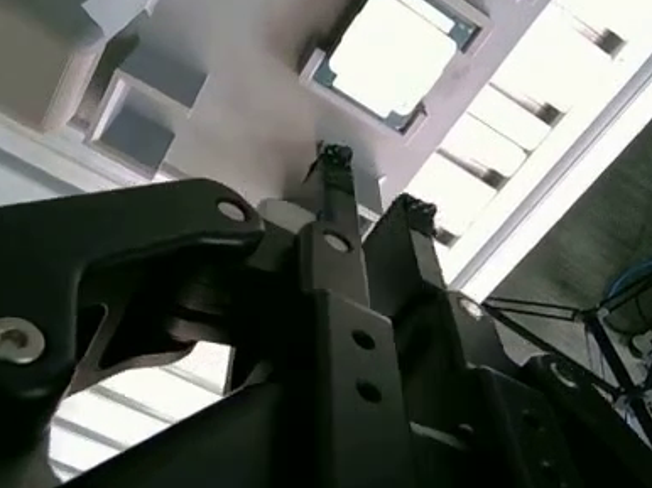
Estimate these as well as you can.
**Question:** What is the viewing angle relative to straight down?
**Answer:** 32 degrees

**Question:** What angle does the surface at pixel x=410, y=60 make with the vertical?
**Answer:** 89 degrees

